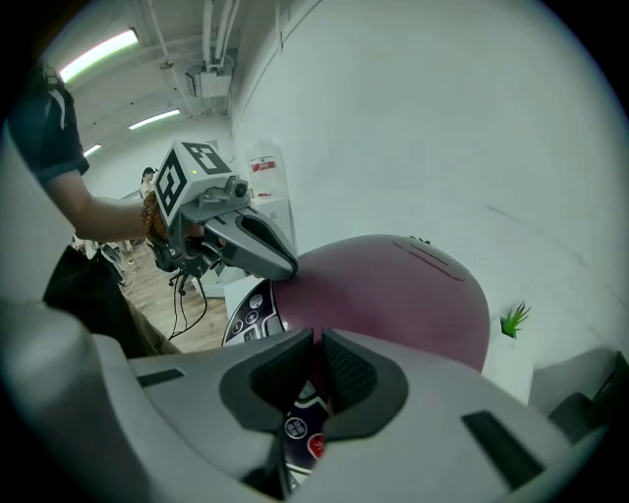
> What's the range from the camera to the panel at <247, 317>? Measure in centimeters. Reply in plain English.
The panel at <247, 317> appears at a camera distance of 14.4 cm.
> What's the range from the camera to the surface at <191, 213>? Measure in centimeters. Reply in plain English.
The surface at <191, 213> appears at a camera distance of 11.8 cm.
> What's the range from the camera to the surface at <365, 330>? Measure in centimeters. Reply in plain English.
The surface at <365, 330> appears at a camera distance of 11.0 cm.
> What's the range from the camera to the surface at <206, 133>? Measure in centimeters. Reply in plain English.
The surface at <206, 133> appears at a camera distance of 279.8 cm.
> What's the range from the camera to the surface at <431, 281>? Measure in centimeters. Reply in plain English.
The surface at <431, 281> appears at a camera distance of 13.3 cm.
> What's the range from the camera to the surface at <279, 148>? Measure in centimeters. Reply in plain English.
The surface at <279, 148> appears at a camera distance of 103.8 cm.
